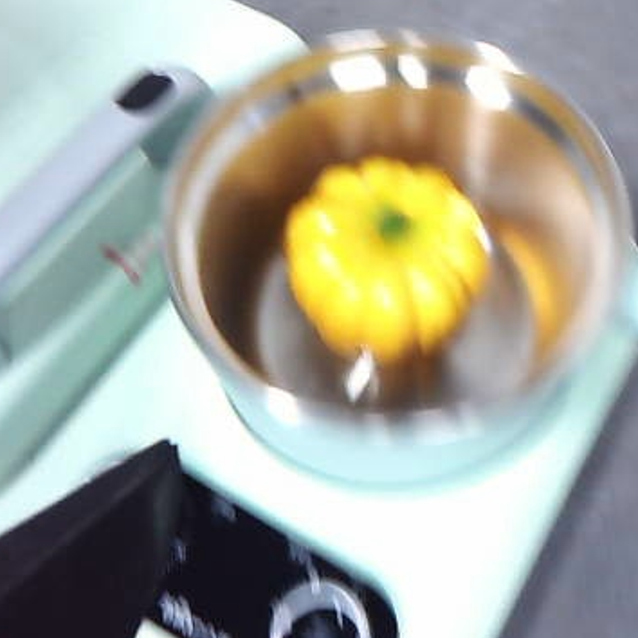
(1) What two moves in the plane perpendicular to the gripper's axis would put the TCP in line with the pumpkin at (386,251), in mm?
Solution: The gripper should go 15 mm to the left and 30 mm down.
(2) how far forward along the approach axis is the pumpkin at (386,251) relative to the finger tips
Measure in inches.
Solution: The pumpkin at (386,251): 7.0 in.
